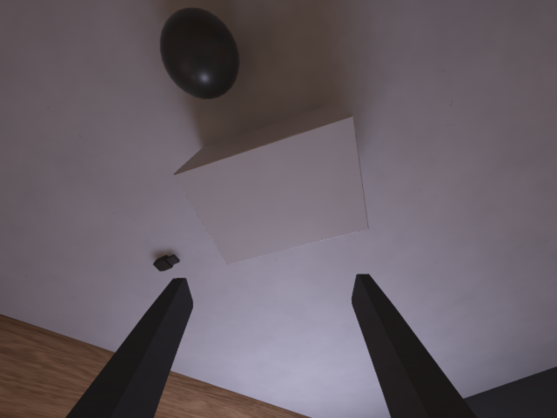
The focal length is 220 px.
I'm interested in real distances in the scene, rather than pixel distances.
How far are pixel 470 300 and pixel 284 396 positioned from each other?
0.44 meters

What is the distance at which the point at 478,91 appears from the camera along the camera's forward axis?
0.19m

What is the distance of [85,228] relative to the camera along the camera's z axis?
0.26 m

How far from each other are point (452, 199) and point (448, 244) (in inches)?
2.70

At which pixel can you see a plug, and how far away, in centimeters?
(165, 262), 28.0 centimeters

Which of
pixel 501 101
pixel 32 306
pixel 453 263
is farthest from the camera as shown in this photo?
pixel 32 306

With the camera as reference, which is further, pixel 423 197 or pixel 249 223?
pixel 423 197

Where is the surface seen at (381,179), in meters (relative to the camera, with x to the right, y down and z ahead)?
(0.111, -0.031, 0.236)

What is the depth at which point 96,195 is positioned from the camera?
9.52 inches

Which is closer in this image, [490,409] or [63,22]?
[63,22]

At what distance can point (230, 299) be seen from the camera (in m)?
0.33

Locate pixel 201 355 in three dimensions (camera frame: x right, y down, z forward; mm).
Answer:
(-146, 278, 413)

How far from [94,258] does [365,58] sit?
382 mm

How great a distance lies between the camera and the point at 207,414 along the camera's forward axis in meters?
0.44

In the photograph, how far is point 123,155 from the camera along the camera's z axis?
0.22 metres

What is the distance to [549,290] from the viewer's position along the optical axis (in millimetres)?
330

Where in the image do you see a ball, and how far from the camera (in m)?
(199, 53), 0.135 m

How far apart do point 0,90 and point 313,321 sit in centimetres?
45.2

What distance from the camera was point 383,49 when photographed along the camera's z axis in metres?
0.18
